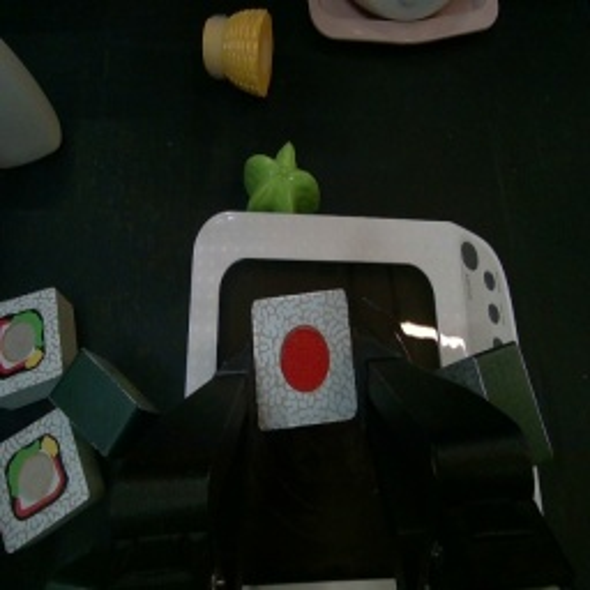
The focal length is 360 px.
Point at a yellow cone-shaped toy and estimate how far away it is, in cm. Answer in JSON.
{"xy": [240, 44], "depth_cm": 22.2}
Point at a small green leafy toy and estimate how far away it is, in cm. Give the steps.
Location: (282, 178)
Edges: (245, 177), (312, 177)
Size in the image = 312 - 245 = 67 px
Physical size: about 4.0 cm
Depth = focal length * physical size / size in the image = 360 * 4.0 / 67 = 21.5 cm
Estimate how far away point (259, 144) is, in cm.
24.3
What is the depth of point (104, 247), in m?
0.22
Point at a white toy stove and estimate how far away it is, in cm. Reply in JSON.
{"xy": [233, 243], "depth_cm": 18.8}
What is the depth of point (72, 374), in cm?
16.5
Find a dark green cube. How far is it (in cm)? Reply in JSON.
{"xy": [95, 399], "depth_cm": 16.4}
